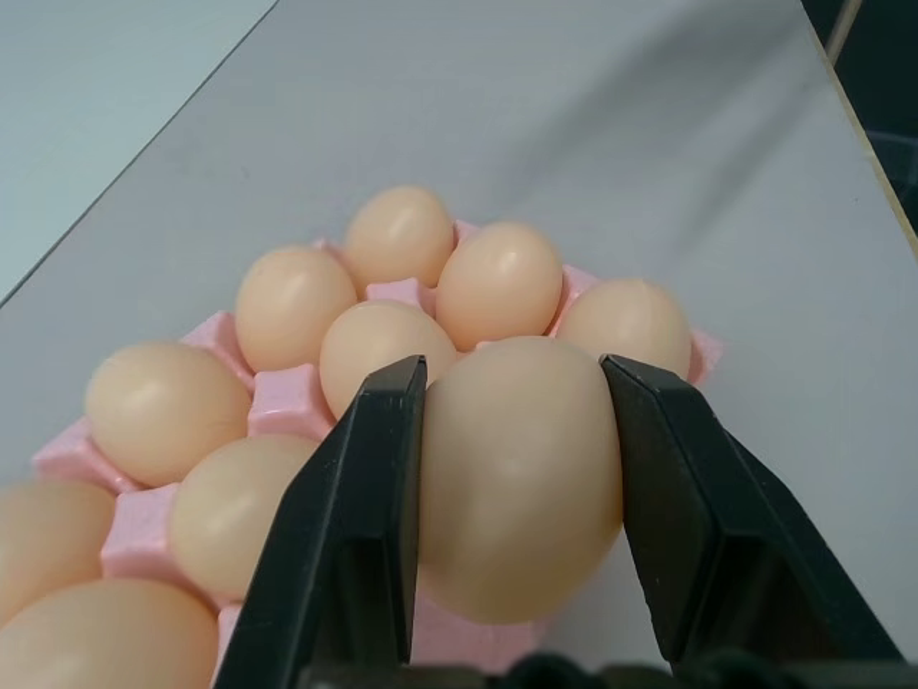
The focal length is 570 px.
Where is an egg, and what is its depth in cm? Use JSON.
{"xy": [521, 465], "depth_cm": 8.0}
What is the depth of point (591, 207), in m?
0.235
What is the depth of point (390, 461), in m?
0.067
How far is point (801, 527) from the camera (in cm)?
6.4
